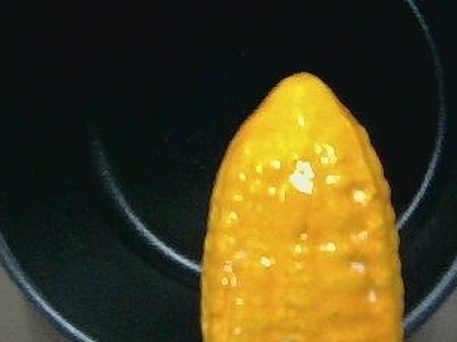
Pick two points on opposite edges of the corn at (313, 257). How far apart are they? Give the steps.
True size ~ 4.0 cm
Edges: (203, 257), (399, 257)
Apparent size = 399 - 203 = 196 px
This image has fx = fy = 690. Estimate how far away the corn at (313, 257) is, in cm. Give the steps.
Depth = focal length * true size / apparent size = 690 * 4.0 / 196 = 14.1 cm
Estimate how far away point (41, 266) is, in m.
0.238
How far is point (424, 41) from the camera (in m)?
0.273
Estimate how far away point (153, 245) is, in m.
0.289
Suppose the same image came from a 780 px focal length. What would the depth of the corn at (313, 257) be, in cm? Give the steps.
Depth = focal length * true size / apparent size = 780 * 4.0 / 196 = 15.9 cm
